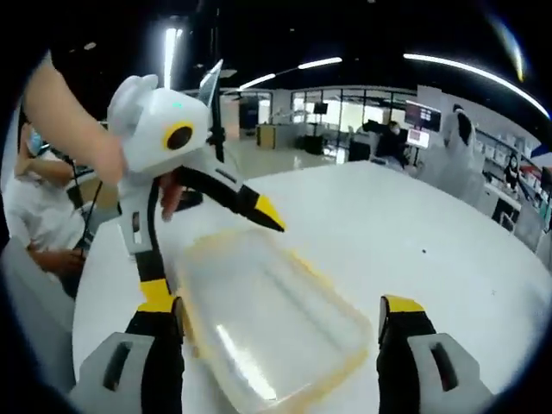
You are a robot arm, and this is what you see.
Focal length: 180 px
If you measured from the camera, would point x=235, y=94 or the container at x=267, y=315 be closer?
The container at x=267, y=315

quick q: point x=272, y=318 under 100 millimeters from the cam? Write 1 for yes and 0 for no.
0

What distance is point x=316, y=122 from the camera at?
About 460.4 centimeters

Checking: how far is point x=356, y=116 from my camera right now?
About 422.2 centimeters

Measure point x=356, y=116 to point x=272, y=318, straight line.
About 536.3 centimeters

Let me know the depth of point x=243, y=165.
About 345.8 centimeters

